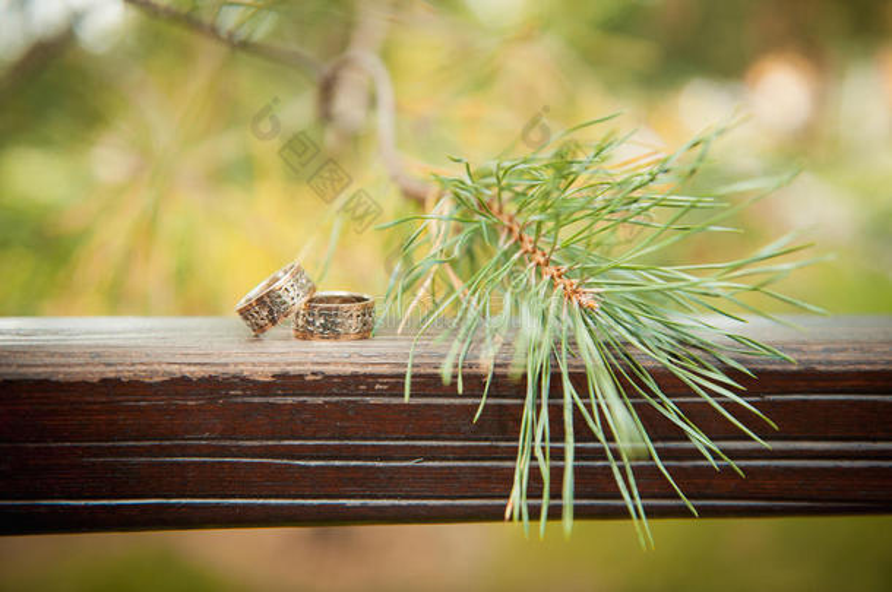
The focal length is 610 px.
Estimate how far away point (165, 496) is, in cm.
14.6
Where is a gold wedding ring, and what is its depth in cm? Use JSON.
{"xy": [275, 298], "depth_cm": 16.7}
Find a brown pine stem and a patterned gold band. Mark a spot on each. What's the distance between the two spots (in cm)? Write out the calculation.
Brown pine stem: pixel (544, 260), depth ≈ 16.0 cm
Patterned gold band: pixel (335, 316), depth ≈ 16.3 cm
Offset in the image plane ≈ 5.7 cm
Depth offset = 16.3 - 16.0 = 0.3 cm
Straight-line distance = √(offset in the image plane² + depth offset²) = √(5.7² + 0.3²) = 5.7 cm
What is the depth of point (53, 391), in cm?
14.1
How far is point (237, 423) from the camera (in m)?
0.143
